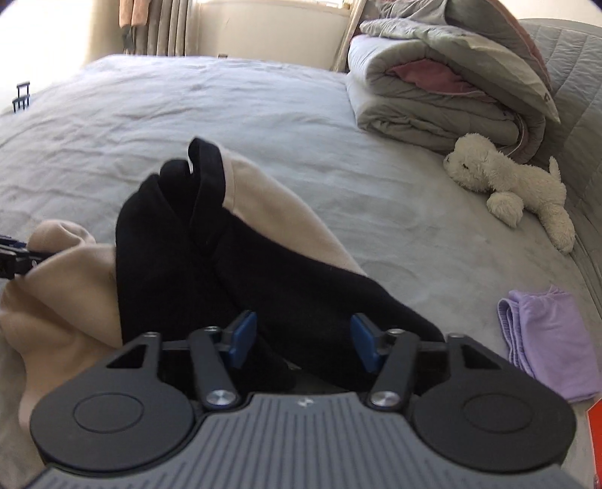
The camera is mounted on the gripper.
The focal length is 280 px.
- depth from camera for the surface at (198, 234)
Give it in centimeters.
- 17.4 centimeters
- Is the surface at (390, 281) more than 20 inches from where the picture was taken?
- no
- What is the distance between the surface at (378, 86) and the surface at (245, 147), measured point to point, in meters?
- 0.344 meters
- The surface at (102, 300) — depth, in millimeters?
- 143 millimeters
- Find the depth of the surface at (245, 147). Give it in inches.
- 16.4 inches
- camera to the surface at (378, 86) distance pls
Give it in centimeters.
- 52.7 centimeters
